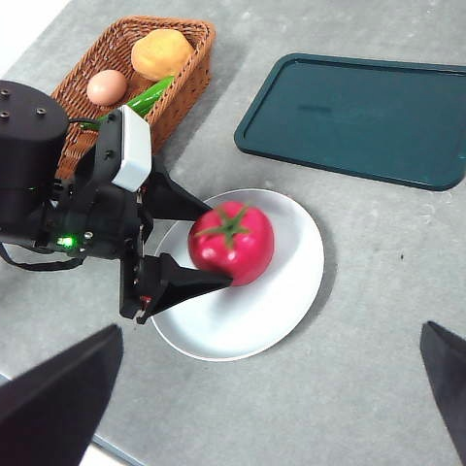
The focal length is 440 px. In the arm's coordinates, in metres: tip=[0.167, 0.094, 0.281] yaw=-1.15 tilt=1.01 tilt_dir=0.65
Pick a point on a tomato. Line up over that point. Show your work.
Tomato: at (232, 243)
Spot straight below the gripper: (386, 460)
Error right in the image ≈ -0.103 m
Error up in the image ≈ 0.167 m
Image right, in the arm's axes = (cos(yaw), sin(yaw)) = (cos(-1.15), sin(-1.15)) = (0.408, -0.913)
Image up, in the arm's axes = (-sin(yaw), cos(yaw)) = (0.913, 0.408)
Move = error right × image right + error up × image up = -0.103 × (0.408, -0.913) + 0.167 × (0.913, 0.408) = (0.110, 0.162) m
Goal = tip + move = (0.167, 0.094) + (0.110, 0.162) = (0.277, 0.256) m
Distance to move = √(0.110² + 0.162²) = 0.196 m
Already lined up (within 0.02 m)? 0.196 ≥ 0.02, so no
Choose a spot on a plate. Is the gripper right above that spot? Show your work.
Plate: at (293, 282)
Spot straight below the gripper: (386, 460)
Error right in the image ≈ -0.064 m
Error up in the image ≈ 0.153 m
Image right, in the arm's axes = (cos(yaw), sin(yaw)) = (cos(-1.15), sin(-1.15)) = (0.408, -0.913)
Image up, in the arm's axes = (-sin(yaw), cos(yaw)) = (0.913, 0.408)
Move = error right × image right + error up × image up = -0.064 × (0.408, -0.913) + 0.153 × (0.913, 0.408) = (0.114, 0.121) m
Goal = tip + move = (0.167, 0.094) + (0.114, 0.121) = (0.281, 0.215) m
Distance to move = √(0.114² + 0.121²) = 0.166 m
Lined up (within 0.02 m)? 0.166 ≥ 0.02, so no
